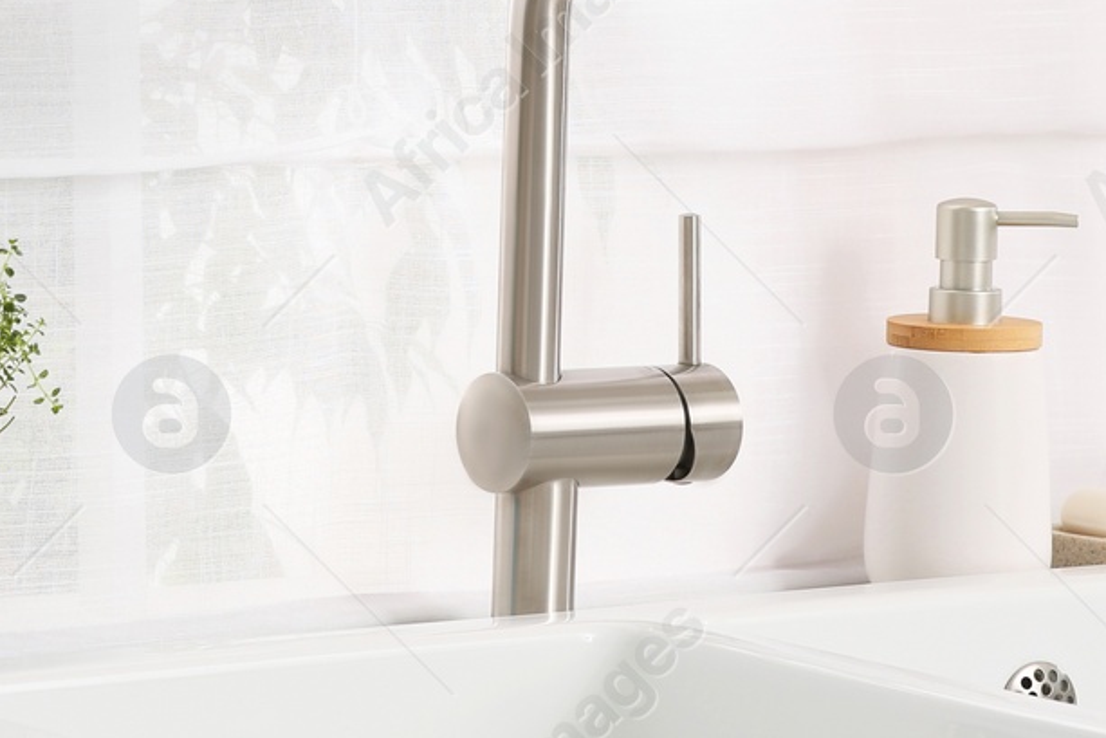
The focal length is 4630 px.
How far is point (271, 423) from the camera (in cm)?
208.3
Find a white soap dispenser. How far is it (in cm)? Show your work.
Location: (962, 419)
Endpoints: (948, 574), (980, 202)
Apparent span = sqrt((980 - 948)^2 + (574 - 202)^2) = 373 px
Real span: about 17.2 cm
Depth = focal length * real span / apparent span = 4630 * 17.2 / 373 = 213.5 cm
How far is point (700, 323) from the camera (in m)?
2.098
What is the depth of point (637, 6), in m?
2.145
